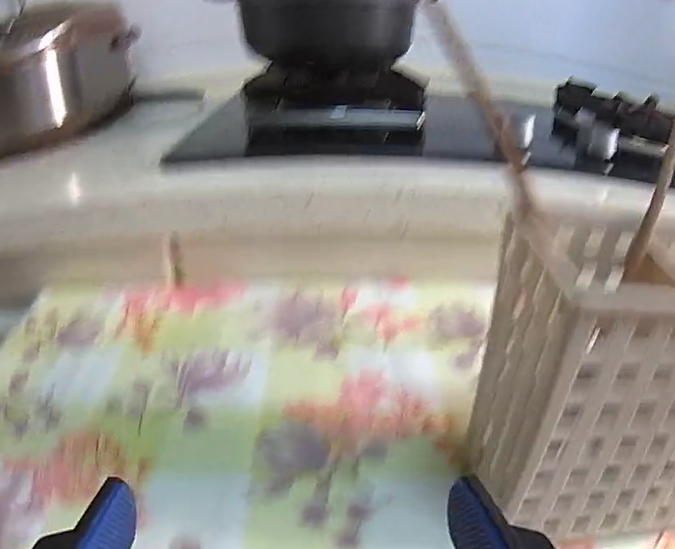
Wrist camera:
How much more remote from the camera is the black pot seen at (326, 12) than the white lattice utensil basket seen at (613, 406)? I need it in millimeters. Roughly is fine.
Answer:
357
From where this photo was taken, how far away is the steel cooker seen at (33, 78)? I need it in millimeters. Roughly is fine.
Answer:
533
Which one is more distant from the lens: the kitchen counter seen at (98, 185) or the point at (149, 357)?
Answer:
kitchen counter seen at (98, 185)
Compute the depth of the point at (665, 341) in camera coordinates. I need it in millimeters. Roughly is fine.
Answer:
146
